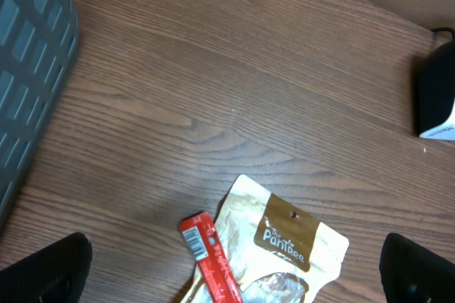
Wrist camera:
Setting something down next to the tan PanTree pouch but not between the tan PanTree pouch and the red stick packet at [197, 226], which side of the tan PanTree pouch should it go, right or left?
right
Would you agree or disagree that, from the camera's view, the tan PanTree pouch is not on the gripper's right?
disagree
